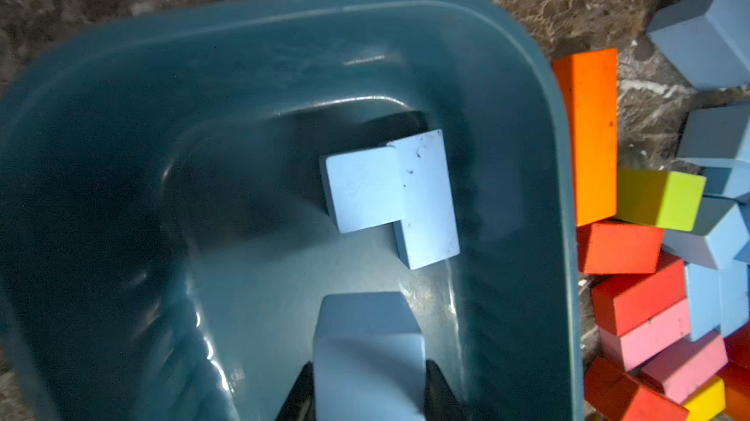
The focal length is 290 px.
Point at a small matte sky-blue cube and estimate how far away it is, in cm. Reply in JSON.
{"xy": [369, 344], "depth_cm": 8.0}
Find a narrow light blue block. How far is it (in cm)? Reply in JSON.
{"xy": [712, 244], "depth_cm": 17.8}
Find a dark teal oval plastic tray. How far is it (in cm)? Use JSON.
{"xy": [159, 251], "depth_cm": 12.8}
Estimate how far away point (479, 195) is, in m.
0.135
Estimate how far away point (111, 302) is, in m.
0.102
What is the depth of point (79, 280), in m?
0.091
